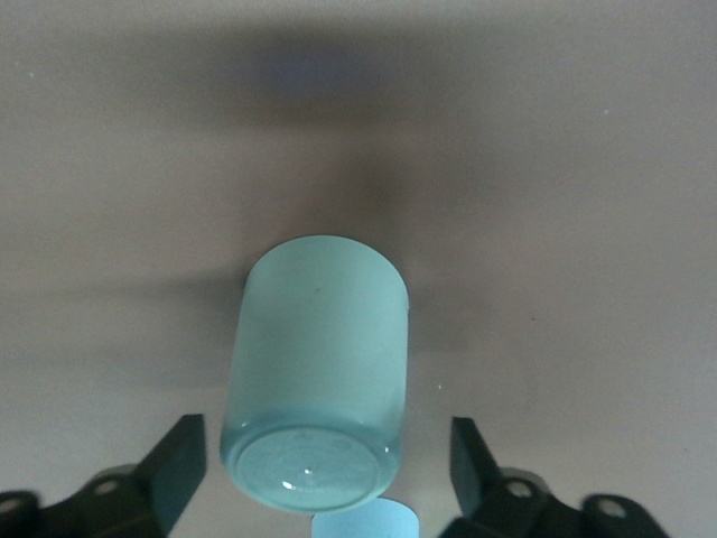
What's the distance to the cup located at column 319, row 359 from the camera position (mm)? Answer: 138 mm
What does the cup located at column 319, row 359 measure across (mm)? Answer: 63 mm
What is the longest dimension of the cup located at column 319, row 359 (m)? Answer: 0.103 m
